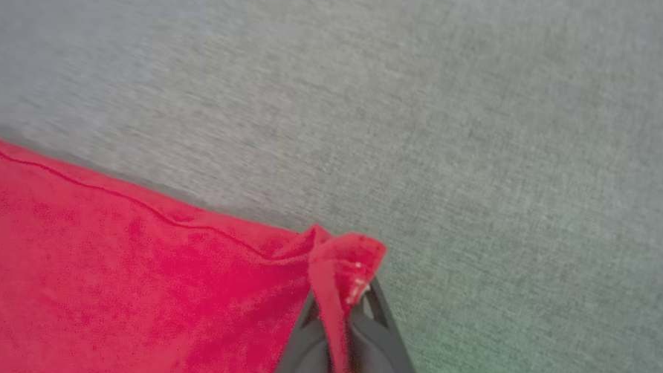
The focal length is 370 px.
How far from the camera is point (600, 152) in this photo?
0.427ft

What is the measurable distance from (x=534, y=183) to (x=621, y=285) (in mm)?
45

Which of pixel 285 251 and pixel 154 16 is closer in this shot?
pixel 285 251

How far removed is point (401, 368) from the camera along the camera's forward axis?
0.205ft

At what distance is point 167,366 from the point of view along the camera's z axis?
0.110 metres

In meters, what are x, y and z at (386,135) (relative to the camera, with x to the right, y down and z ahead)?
(0.021, -0.019, 0.137)

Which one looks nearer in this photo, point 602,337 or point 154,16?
point 602,337

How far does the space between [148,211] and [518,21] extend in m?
0.158

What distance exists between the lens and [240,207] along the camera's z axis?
134 millimetres

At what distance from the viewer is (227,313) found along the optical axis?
0.368 feet

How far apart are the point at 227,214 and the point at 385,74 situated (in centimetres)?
8.0

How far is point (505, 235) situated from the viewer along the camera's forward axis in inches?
4.90

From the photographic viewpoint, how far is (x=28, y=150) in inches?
5.32

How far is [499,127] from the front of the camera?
0.135m

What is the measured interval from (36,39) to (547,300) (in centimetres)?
23.2

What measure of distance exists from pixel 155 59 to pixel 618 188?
18.5 centimetres

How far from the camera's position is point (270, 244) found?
0.118 m

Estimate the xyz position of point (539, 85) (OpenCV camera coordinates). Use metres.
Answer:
(0.079, -0.039, 0.139)

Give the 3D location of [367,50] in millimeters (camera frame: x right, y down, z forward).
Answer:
(14, -54, 148)

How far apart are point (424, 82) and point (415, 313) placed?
0.086 m
